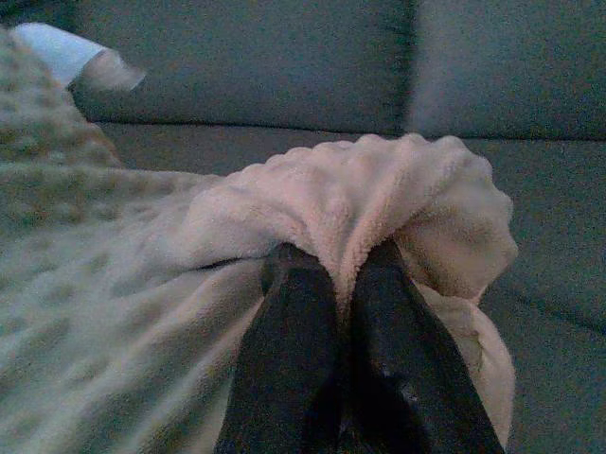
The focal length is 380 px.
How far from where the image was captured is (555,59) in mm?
468

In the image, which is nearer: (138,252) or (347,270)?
(347,270)

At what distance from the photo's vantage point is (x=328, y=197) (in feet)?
0.302

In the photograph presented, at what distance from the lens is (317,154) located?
0.120 meters

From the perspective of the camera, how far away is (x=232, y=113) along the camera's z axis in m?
0.576

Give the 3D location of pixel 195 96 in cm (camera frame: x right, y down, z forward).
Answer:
(-16.4, -19.1, 57.5)

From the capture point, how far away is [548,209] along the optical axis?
0.369 m

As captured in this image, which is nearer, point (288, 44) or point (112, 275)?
point (112, 275)

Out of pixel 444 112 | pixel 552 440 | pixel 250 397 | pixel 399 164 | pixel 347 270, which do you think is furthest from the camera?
pixel 444 112

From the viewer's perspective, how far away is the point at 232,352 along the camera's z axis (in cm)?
8.9

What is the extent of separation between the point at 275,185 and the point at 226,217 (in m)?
0.016

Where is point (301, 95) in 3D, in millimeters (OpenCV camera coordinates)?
(-3, -185, 551)

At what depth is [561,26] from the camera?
0.458 metres

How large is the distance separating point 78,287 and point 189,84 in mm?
518

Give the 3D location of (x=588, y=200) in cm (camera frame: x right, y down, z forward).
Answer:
(28.4, -2.3, 37.7)

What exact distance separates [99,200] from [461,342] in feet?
0.501

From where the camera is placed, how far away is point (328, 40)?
52.4 cm

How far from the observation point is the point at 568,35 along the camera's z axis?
0.458 metres

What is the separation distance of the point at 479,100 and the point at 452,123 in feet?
0.144

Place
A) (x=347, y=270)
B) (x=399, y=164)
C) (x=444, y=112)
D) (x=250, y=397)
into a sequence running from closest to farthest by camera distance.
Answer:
(x=250, y=397)
(x=347, y=270)
(x=399, y=164)
(x=444, y=112)

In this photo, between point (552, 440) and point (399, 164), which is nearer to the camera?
point (399, 164)

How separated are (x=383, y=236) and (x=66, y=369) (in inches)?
3.27

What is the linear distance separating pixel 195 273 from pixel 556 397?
23.3cm
